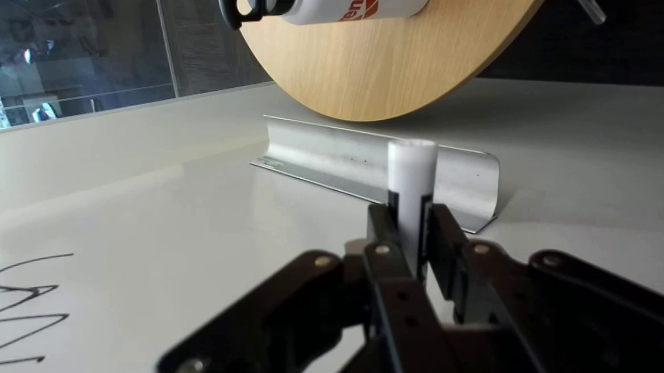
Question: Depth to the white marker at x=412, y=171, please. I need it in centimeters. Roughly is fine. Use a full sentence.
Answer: Seen from the camera, the white marker at x=412, y=171 lies at a depth of 16 cm.

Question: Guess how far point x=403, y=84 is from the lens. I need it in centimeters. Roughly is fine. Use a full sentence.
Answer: In this image, the depth of point x=403, y=84 is roughly 61 cm.

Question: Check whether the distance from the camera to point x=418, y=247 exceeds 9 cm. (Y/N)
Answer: Y

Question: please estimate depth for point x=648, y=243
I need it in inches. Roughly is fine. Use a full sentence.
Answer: In this image, the depth of point x=648, y=243 is roughly 12 in.

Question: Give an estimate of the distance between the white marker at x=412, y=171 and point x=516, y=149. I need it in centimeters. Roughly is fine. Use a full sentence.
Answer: The Euclidean distance from the white marker at x=412, y=171 to point x=516, y=149 measures 43 cm.

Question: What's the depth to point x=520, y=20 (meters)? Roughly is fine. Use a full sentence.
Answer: The camera is separated from point x=520, y=20 by 0.47 m.

